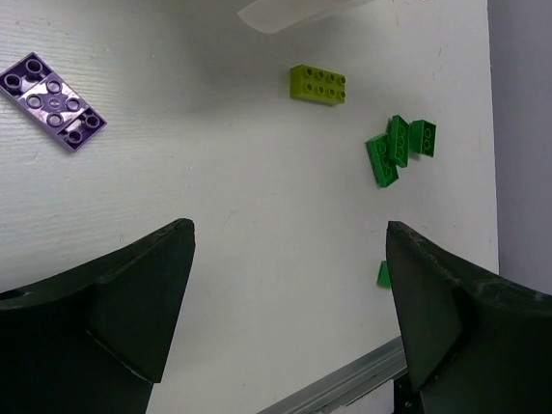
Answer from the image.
Prompt: Suppose a light puff of air blows the larger yellow-green brick @ (314, 85) slightly toward the camera's left. Do the larger yellow-green brick @ (314, 85) and the purple lego @ (29, 83) end up further apart or closer together?
A: further apart
B: closer together
Response: B

Prompt: If a robot asked for the item further left, in the camera's view, chose wrongly, which did it take, the purple lego @ (29, 83) or the larger yellow-green brick @ (314, 85)?
A: the purple lego
B: the larger yellow-green brick
Response: B

Prompt: Stretching a string straight from the camera to each, which of the larger yellow-green brick @ (314, 85) or the purple lego @ (29, 83) needs more string?
A: the larger yellow-green brick
B: the purple lego
Response: A

